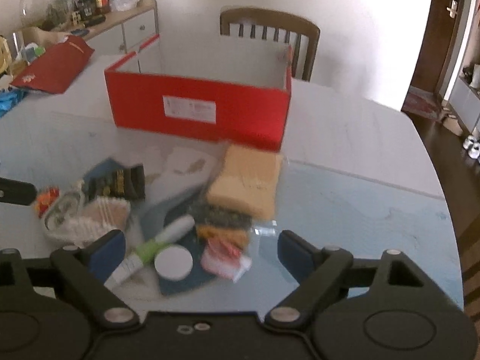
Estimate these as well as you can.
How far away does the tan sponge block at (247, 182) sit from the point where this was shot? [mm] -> 336
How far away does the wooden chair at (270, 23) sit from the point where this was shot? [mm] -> 1089
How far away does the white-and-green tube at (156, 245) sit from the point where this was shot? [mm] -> 282
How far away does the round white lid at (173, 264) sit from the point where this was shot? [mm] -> 272
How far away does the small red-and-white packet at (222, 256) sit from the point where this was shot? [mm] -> 263
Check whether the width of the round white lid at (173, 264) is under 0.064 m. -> yes
